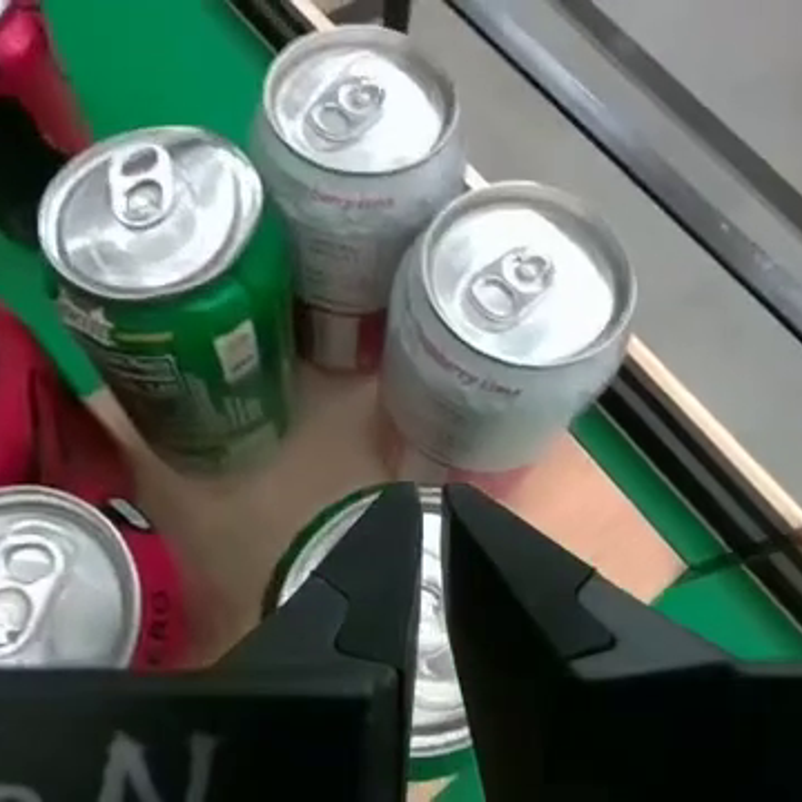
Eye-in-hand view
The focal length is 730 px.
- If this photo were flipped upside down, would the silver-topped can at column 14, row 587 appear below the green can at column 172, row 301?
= no
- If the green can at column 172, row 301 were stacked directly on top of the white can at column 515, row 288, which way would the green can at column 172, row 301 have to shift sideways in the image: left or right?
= right
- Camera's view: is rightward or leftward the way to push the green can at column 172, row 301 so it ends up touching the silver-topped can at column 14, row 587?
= leftward
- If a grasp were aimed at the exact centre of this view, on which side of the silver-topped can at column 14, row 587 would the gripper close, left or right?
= right
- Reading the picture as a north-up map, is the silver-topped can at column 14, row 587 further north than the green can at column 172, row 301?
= no
